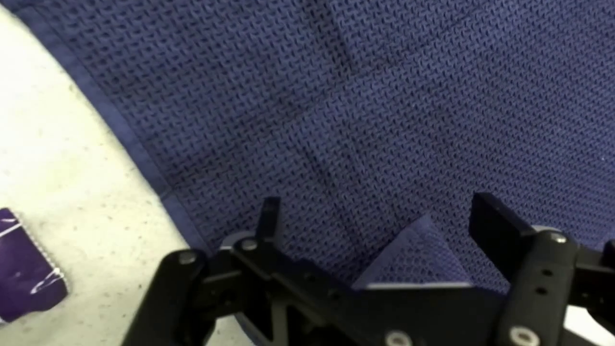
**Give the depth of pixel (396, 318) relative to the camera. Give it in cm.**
7.6 centimeters

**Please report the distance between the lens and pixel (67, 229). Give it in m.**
0.164 meters

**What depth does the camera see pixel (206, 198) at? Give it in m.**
0.178 meters

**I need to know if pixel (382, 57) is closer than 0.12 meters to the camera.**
no

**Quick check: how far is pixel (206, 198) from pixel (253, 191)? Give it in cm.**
2.4 centimeters

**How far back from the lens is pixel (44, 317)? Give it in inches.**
6.7 inches

